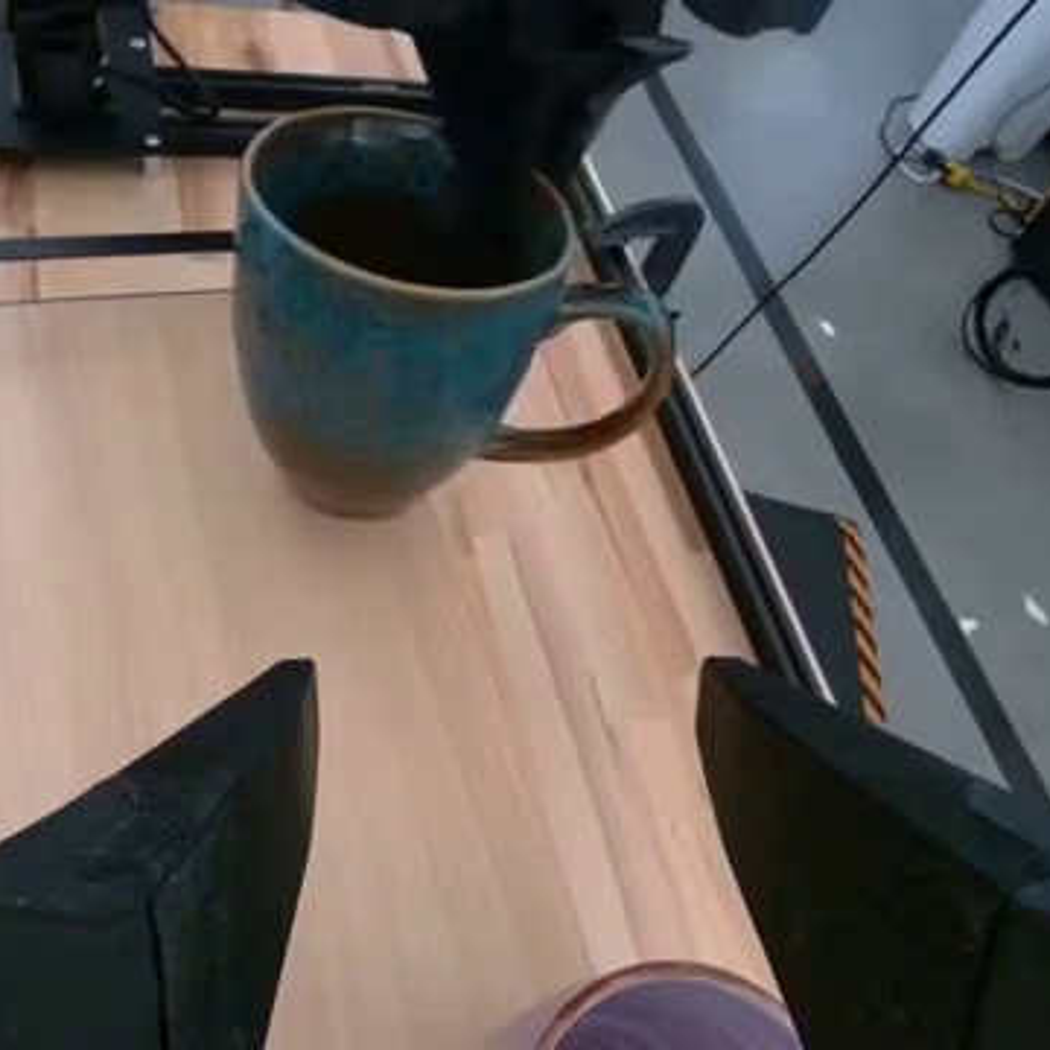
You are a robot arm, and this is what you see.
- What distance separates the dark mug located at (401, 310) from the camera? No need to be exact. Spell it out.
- two hundred forty-eight millimetres
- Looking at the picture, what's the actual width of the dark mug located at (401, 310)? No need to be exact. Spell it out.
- one hundred five millimetres
